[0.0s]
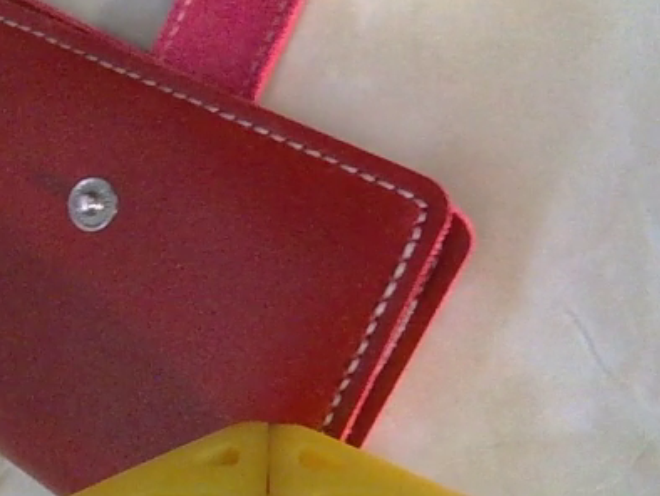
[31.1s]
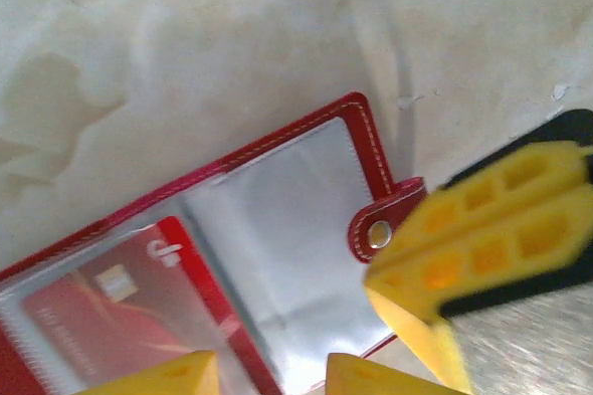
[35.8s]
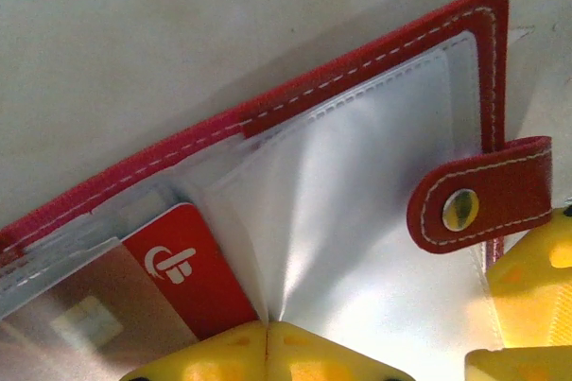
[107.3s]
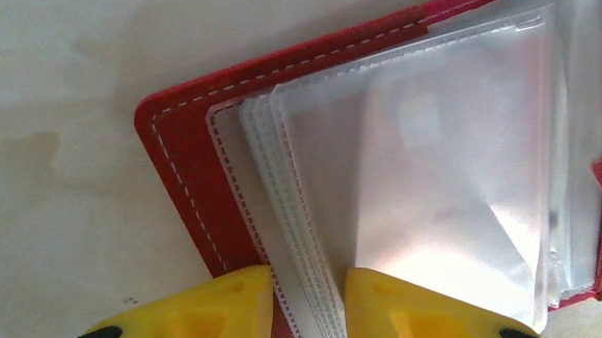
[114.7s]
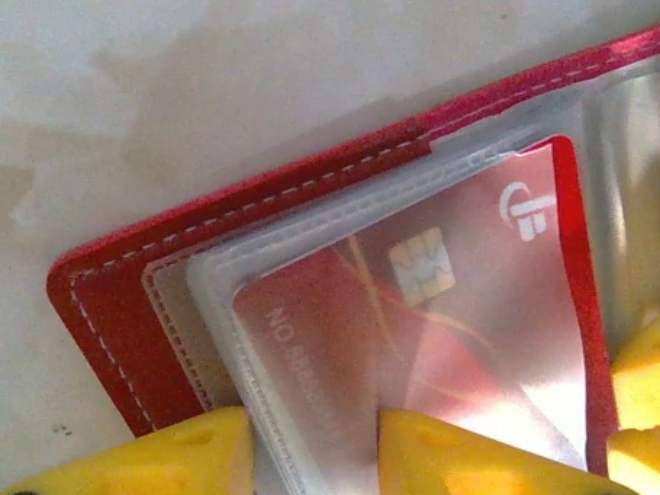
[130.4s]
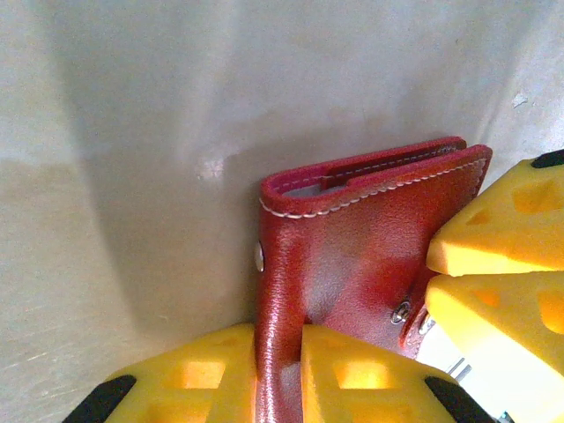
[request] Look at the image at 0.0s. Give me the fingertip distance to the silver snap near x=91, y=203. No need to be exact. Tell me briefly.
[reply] The silver snap near x=91, y=203 is 5 cm away.
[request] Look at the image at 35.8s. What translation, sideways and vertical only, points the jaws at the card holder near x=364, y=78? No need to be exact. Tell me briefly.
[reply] 2 cm right and 6 cm up, then it's aligned.
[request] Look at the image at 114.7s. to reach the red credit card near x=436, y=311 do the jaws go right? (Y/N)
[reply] Y
